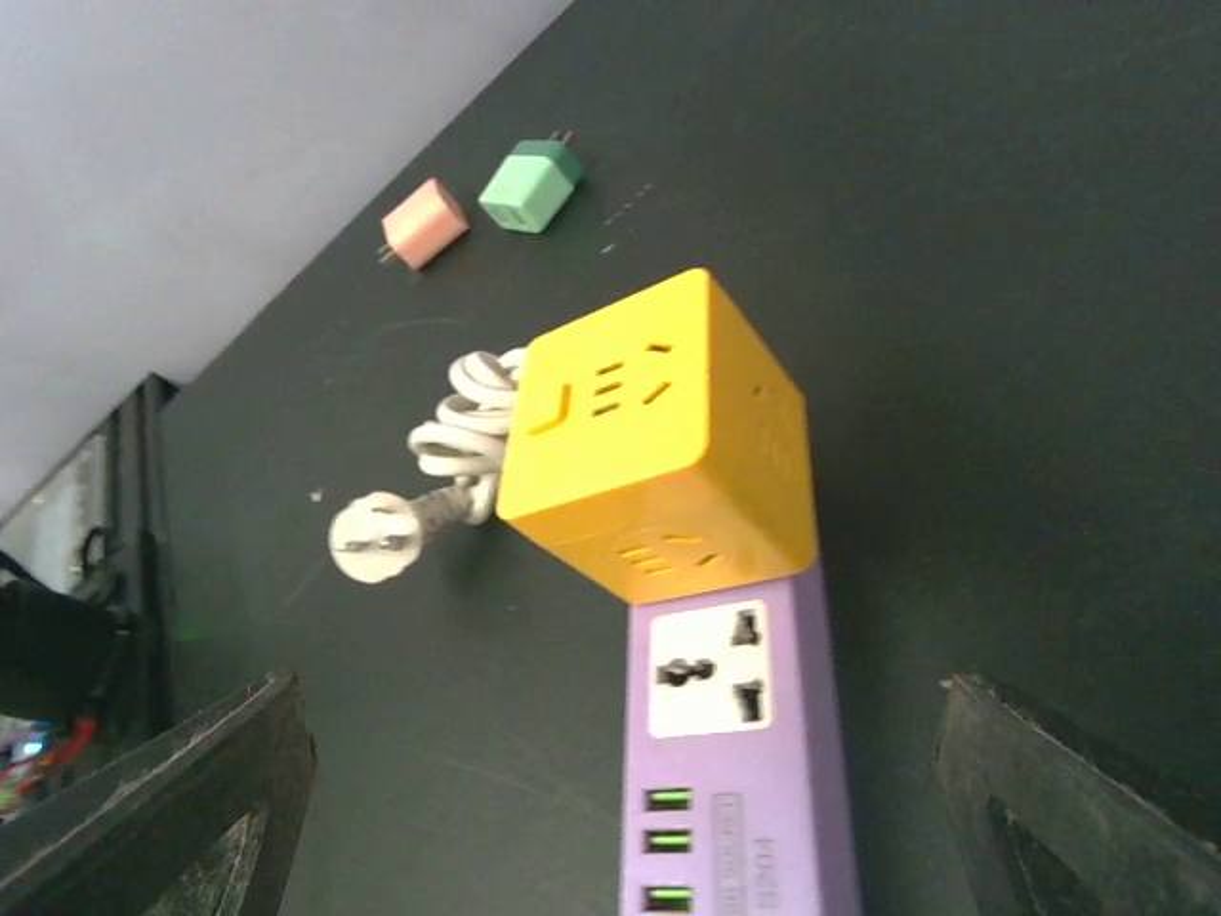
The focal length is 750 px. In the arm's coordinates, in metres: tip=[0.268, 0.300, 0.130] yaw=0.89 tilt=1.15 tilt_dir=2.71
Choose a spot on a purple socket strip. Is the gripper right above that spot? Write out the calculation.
Purple socket strip: pixel (735, 800)
Going straight down, the gripper lands at: (842, 843)
Gap right in the image ~ -0.022 m
Gap up in the image ~ 0.009 m
Image right, in the arm's axes = (cos(yaw), sin(yaw)) = (cos(0.89), sin(0.89)) = (0.629, 0.777)
Image up, in the arm's axes = (-sin(yaw), cos(yaw)) = (-0.777, 0.629)
Move = gap right * image right + gap up * image up = -0.022 * (0.629, 0.777) + 0.009 * (-0.777, 0.629) = (-0.021, -0.011) m
Goal = tip + move = (0.268, 0.300) + (-0.021, -0.011) = (0.247, 0.289) m
Length of the move = sqrt((-0.021)**2 + (-0.011)**2) = 0.024 m
Lined up (within 0.02 m)? 0.024 >= 0.02, so no
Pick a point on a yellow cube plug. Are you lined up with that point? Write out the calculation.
Yellow cube plug: pixel (659, 457)
Going straight down, the gripper lands at: (842, 843)
Gap right in the image ~ -0.008 m
Gap up in the image ~ 0.064 m
Image right, in the arm's axes = (cos(yaw), sin(yaw)) = (cos(0.89), sin(0.89)) = (0.629, 0.777)
Image up, in the arm's axes = (-sin(yaw), cos(yaw)) = (-0.777, 0.629)
Move = gap right * image right + gap up * image up = -0.008 * (0.629, 0.777) + 0.064 * (-0.777, 0.629) = (-0.055, 0.034) m
Goal = tip + move = (0.268, 0.300) + (-0.055, 0.034) = (0.213, 0.334) m
Length of the move = sqrt((-0.055)**2 + 0.034**2) = 0.065 m
Lined up (within 0.02 m)? 0.065 >= 0.02, so no
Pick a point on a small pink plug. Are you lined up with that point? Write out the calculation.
Small pink plug: pixel (422, 228)
Going straight down, the gripper lands at: (842, 843)
Gap right in the image ~ -0.189 m
Gap up in the image ~ 0.345 m
Image right, in the arm's axes = (cos(yaw), sin(yaw)) = (cos(0.89), sin(0.89)) = (0.629, 0.777)
Image up, in the arm's axes = (-sin(yaw), cos(yaw)) = (-0.777, 0.629)
Move = gap right * image right + gap up * image up = -0.189 * (0.629, 0.777) + 0.345 * (-0.777, 0.629) = (-0.387, 0.070) m
Goal = tip + move = (0.268, 0.300) + (-0.387, 0.070) = (-0.119, 0.370) m
Length of the move = sqrt((-0.387)**2 + 0.070**2) = 0.393 m
Lined up (within 0.02 m)? 0.393 >= 0.02, so no
